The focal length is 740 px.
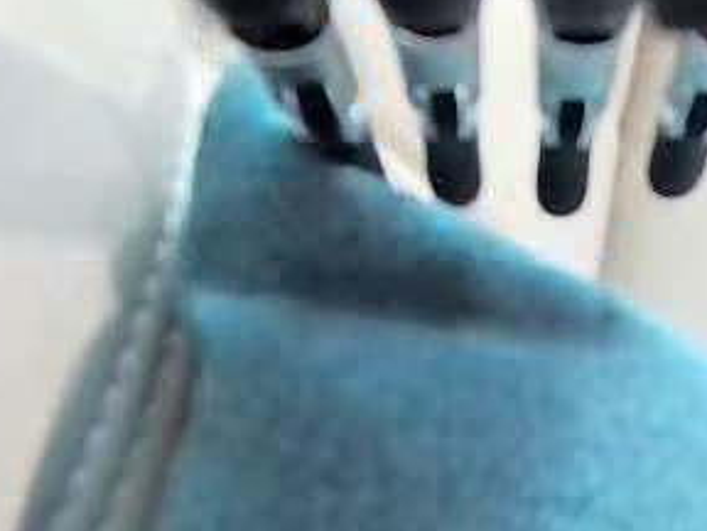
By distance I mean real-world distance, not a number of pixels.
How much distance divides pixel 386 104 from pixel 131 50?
0.268 feet

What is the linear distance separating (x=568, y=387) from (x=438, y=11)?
2.85 inches

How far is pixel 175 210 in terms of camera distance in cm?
15.7

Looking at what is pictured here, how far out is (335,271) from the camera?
14.7 centimetres

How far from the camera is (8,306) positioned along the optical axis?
0.13 meters

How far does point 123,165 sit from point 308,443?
0.196 ft

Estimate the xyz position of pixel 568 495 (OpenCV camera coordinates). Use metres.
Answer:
(0.035, 0.038, 0.116)

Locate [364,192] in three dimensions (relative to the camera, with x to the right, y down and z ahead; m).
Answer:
(0.003, -0.014, 0.149)

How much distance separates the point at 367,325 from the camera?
0.470 ft

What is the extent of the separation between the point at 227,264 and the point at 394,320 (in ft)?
0.11

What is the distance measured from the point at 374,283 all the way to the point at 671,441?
6.3 cm

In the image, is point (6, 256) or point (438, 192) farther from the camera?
point (438, 192)

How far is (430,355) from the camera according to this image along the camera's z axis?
0.14 metres

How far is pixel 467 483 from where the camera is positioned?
121 mm

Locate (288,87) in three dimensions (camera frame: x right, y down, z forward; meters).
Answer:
(-0.010, -0.030, 0.136)

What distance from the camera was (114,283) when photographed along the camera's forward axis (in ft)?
0.47

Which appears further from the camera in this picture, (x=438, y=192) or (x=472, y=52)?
(x=438, y=192)

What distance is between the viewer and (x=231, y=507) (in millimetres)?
132

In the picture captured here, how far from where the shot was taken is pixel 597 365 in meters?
0.13

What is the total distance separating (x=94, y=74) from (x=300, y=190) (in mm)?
38
